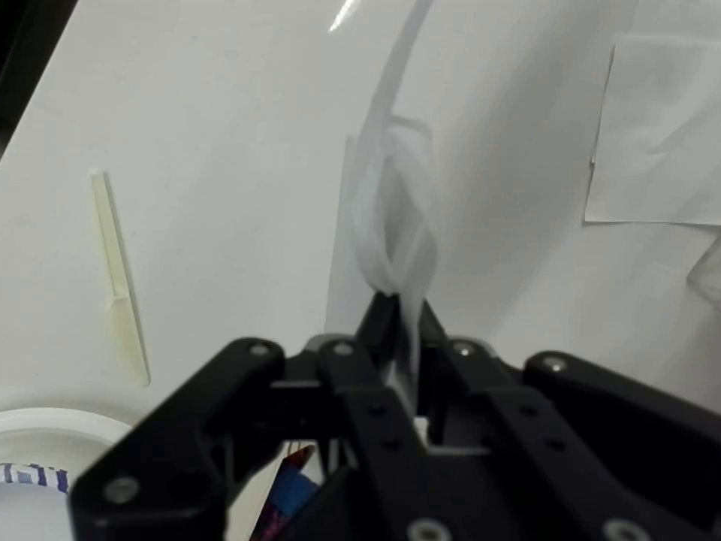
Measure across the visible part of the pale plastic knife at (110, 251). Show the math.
Physical size ≈ 14.6 cm
Edges: (96, 172), (136, 384)
Size in pixels = √((136 - 96)² + (384 - 172)²) = 216 px
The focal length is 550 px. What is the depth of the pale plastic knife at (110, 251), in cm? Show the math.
Distance = focal length · physical size / size in pixels = 550 · 14.6 / 216 = 37.2 cm
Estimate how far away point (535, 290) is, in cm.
40.7
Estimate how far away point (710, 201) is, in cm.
40.3
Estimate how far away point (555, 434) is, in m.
0.091
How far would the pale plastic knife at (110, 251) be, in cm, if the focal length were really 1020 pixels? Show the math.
Distance = focal length · physical size / size in pixels = 1020 · 14.6 / 216 = 68.9 cm
